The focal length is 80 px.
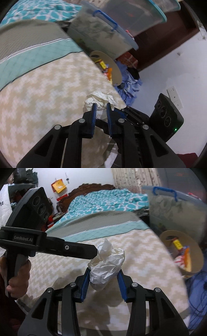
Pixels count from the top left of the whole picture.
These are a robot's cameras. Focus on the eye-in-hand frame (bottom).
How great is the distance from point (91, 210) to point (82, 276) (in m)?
0.678

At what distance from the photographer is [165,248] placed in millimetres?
171

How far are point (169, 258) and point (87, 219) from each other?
0.517 metres

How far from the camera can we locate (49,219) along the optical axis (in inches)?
66.64

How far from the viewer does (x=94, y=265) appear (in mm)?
113

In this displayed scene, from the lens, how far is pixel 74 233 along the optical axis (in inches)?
15.13

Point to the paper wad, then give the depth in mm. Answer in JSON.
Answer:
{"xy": [107, 266], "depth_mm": 99}

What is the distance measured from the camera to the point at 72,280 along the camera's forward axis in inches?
6.91

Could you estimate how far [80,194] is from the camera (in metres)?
1.774

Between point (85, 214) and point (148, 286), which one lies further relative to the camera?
point (85, 214)

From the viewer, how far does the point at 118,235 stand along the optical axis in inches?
10.83

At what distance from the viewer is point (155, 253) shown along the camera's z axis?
174 mm

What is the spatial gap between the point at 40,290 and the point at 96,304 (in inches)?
7.21

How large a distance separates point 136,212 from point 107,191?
1.765 m

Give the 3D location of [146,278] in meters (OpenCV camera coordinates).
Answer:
(0.090, 0.056, 0.139)

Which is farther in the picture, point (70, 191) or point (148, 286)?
point (70, 191)

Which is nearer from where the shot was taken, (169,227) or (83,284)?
(83,284)

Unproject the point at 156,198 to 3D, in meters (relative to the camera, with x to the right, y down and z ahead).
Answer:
(0.308, -0.308, 0.310)
